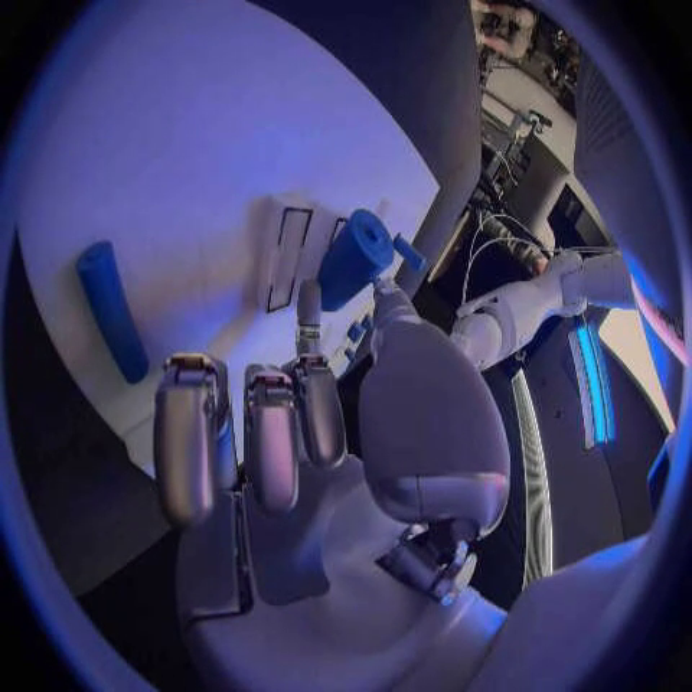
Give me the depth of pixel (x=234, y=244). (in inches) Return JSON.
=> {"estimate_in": 3.3}
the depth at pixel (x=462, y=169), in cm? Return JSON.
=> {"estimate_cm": 27.2}
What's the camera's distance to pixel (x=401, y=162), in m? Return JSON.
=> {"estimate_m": 0.139}
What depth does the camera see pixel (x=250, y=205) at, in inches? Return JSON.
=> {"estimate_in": 3.1}
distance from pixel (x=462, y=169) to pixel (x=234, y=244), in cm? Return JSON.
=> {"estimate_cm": 41.2}
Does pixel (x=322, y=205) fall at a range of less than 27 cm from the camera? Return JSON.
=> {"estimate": true}
